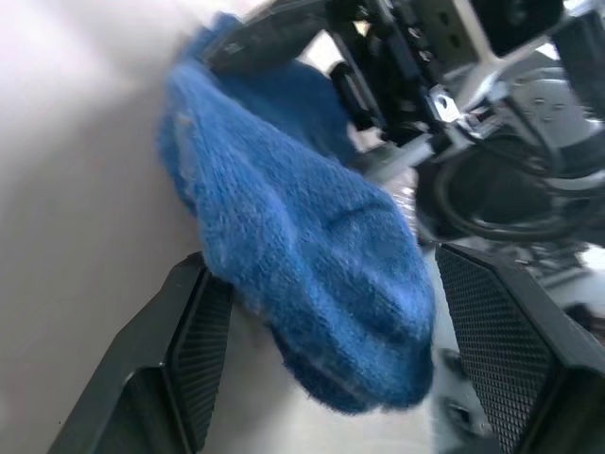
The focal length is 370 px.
which is nearer, the point at [357, 91] or the point at [219, 167]
the point at [219, 167]
In this picture, how far from the camera is the point at [455, 35]? (Unit: centimeters) A rough figure will do. Don't use digits.
fourteen centimetres
For this photo, is the point at [456, 249] or the point at [166, 343] closer to the camera?
the point at [166, 343]
The point at [73, 148] or the point at [533, 405], which one's closer?
the point at [533, 405]
Could you work out the distance between the point at [456, 249] and the point at [455, 35]? (Unit: centimeters) A rough figure will do. Don't use digits.
nine centimetres
Could you tell me how far apart the point at [357, 91] and the point at [73, 148] really are? (Unit: centimeters) A rough figure will do. Don't use digits.
twelve centimetres
How far is the point at [166, 343] from the point at [219, 167]? (Unit: centimeters) A rough figure will do. Don't use digits.
four centimetres
